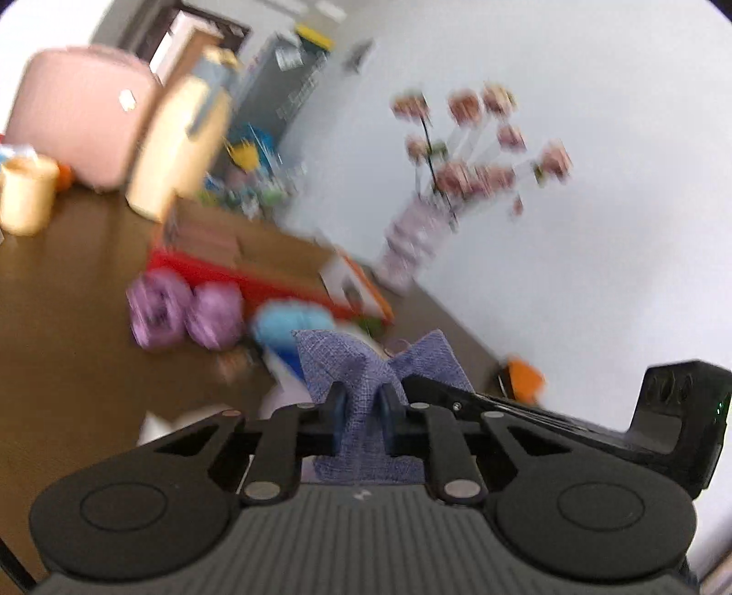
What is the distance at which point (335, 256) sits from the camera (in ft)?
2.093

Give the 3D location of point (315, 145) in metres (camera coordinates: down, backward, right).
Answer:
(-1.087, -2.120, -0.325)

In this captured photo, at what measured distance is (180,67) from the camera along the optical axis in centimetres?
330.4

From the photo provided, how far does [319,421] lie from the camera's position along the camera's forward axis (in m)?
0.099

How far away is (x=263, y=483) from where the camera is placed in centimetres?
6.1

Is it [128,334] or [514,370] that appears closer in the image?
[128,334]

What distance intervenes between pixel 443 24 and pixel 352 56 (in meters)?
0.964

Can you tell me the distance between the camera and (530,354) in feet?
2.453

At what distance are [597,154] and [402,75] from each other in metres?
1.216

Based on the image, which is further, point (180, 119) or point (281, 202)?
point (281, 202)

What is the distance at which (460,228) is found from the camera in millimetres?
1006

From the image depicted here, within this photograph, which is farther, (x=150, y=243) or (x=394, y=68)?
(x=394, y=68)

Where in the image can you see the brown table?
(69, 321)

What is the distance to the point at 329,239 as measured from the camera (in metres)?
1.670

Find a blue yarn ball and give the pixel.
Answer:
(286, 321)

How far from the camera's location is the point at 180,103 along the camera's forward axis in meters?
0.427

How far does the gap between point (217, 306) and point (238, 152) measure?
2648 mm

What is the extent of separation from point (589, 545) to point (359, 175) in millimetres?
1692

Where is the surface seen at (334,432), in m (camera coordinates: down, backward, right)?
(0.036, -0.094, -0.008)
